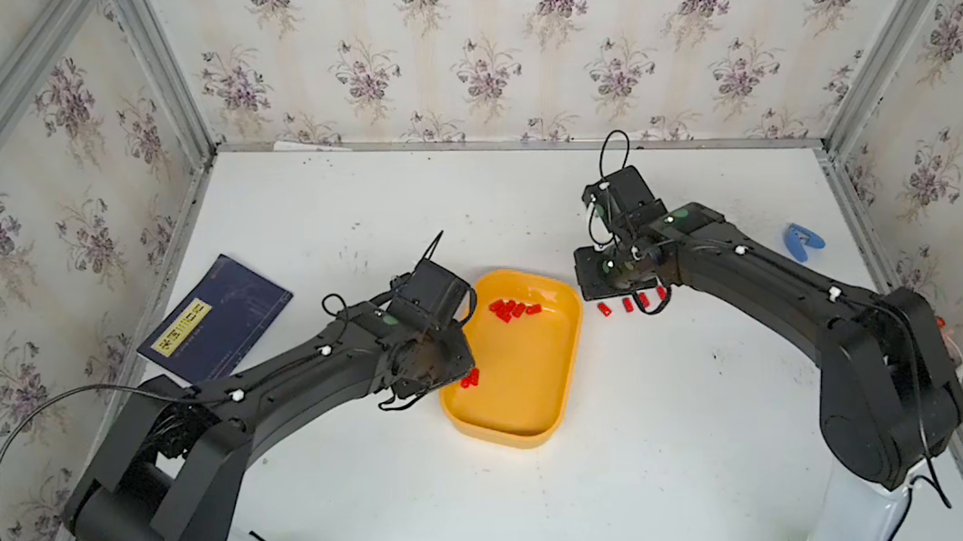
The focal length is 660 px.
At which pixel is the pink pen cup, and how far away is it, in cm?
(951, 345), 85.1 cm
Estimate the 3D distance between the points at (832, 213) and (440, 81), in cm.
71.7
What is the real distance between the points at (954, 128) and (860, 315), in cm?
66.2
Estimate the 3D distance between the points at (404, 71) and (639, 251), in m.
0.629
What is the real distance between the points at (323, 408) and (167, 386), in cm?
13.5
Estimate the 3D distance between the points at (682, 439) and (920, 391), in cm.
41.7
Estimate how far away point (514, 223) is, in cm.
111.7
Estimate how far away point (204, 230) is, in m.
1.123
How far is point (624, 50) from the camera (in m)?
1.136
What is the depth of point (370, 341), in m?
0.612
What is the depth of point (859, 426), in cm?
49.7
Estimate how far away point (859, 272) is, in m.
1.071
